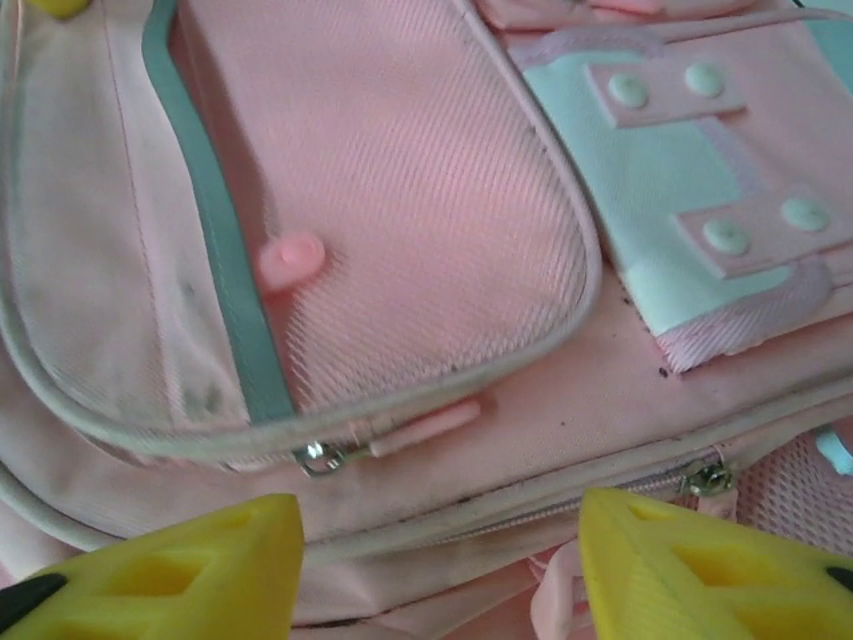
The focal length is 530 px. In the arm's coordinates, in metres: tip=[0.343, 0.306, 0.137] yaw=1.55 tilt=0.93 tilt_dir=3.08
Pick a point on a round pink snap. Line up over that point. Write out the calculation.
Round pink snap: at (289, 260)
Spot straight below the gripper: (430, 536)
Error right in the picture ≈ -0.035 m
Error up in the picture ≈ 0.066 m
Picture right, in the arm's axes = (cos(yaw), sin(yaw)) = (cos(1.55), sin(1.55)) = (0.021, 1.000)
Picture up, in the arm's axes = (-sin(yaw), cos(yaw)) = (-1.000, 0.021)
Move = error right · picture right + error up · picture up = -0.035 · (0.021, 1.000) + 0.066 · (-1.000, 0.021) = (-0.067, -0.034) m
New position = tip + move = (0.343, 0.306) + (-0.067, -0.034) = (0.276, 0.272) m
Distance to move = √((-0.067)² + (-0.034)²) = 0.075 m
Lined up before the move (within 0.02 m)? 0.075 ≥ 0.02, so no
